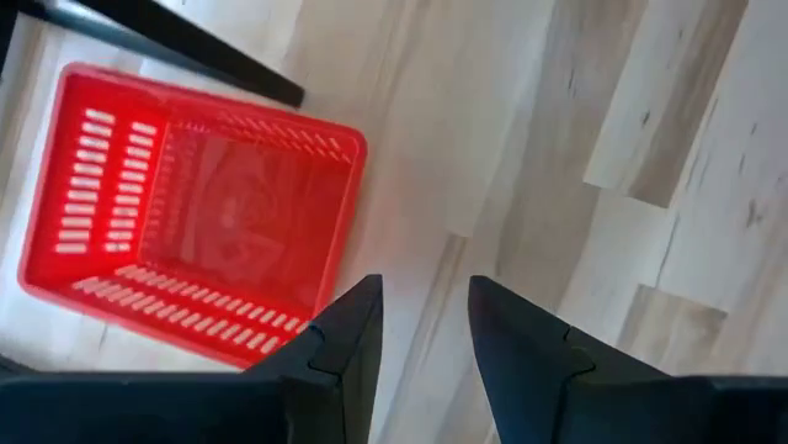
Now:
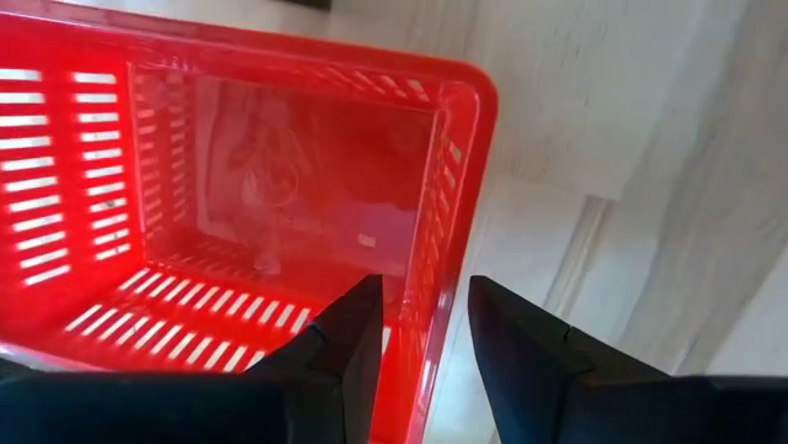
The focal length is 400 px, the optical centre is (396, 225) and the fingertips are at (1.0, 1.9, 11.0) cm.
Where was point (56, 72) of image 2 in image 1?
[122, 119]
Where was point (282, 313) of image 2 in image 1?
[234, 302]
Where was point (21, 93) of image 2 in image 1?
[98, 127]
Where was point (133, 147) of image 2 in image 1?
[153, 180]
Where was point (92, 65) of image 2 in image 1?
[145, 119]
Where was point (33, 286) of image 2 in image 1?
[60, 253]
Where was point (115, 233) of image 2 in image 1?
[123, 233]
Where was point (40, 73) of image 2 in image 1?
[113, 118]
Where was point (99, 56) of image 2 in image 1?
[151, 114]
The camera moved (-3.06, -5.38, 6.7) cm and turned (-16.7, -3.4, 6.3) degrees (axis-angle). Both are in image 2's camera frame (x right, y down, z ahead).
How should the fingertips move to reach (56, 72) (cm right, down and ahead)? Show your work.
In image 1: (122, 119)
Lens distortion: small
Corrected for the turn = (122, 119) rotated by (16.7, 3.4, -6.3) degrees = (109, 22)
Parallax in x = 109 - 56 = 53 px
Pixels from centre = 109 - 396 = -287 px
Depth = (focal length * move right - pixels from centre * move ahead) / parallax = (400 * (-3.06) - (-287) * 6.7) / 53 = (-1224 - (-1922.9)) / 53 = 698.9 / 53 = 13.2 cm
Right of the camera: about -11.4 cm
Down from the camera: about -5.1 cm
From the fingertips = (right, down, depth) - fingertips = (-11.4, -5.1, 13.2) - (1.0, 1.9, 11.0) = (-12.4, -7.0, 2.2) cm
If I closed now, would that point be between the fingertips? no
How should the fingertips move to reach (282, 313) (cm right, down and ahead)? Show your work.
In image 1: (234, 302)
Lens distortion: small
Corrected for the turn = (234, 302) rotated by (16.7, 3.4, -6.3) degrees = (267, 200)
Parallax in y = 200 - 313 = -113 px
Pixels from centre = 200 - 225 = -25 px
Depth = (focal length * move down - pixels from centre * move ahead) / parallax = (400 * (-5.38) - (-25) * 6.7) / (-113) = (-2152 - (-167.5)) / (-113) = -1984.5 / (-113) = 17.6 cm
Right of the camera = (x - centre x) * depth / focal length = (282 - 396) * 17.6 / 400 = -5.0 cm
Down from the camera = (y - centre y) * depth / focal length = (313 - 225) * 17.6 / 400 = 3.9 cm
From the fingertips = (right, down, depth) - fingertips = (-5.0, 3.9, 17.6) - (1.0, 1.9, 11.0) = (-6.0, 2.0, 6.6) cm
If I closed now, would that point be between the fingertips? no
